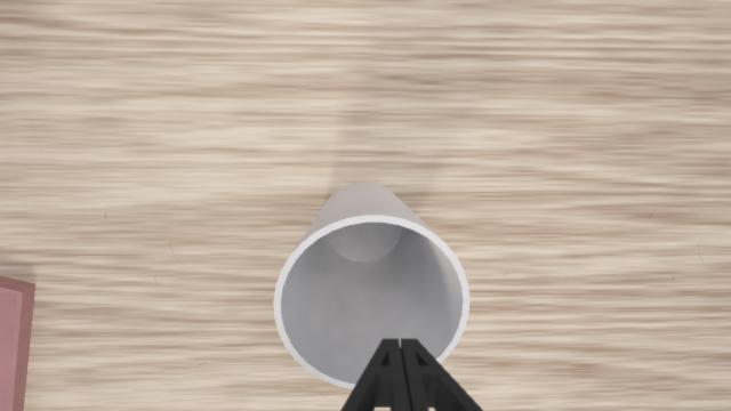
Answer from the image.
### Need depth of the surface at 698,117 from the camera. [cm] Number only.
27.9

### Distance from the cup located at 368,285 to the surface at 722,340 (cm)? Number only.
28.8

### please estimate depth for the cup located at 368,285
[cm] Number only.
26.7

### The surface at 722,340 or the surface at 143,129: which one is nearer the camera?
surface at 143,129

### Camera-to-surface at 147,120 range (cm)? Number only.
26.6

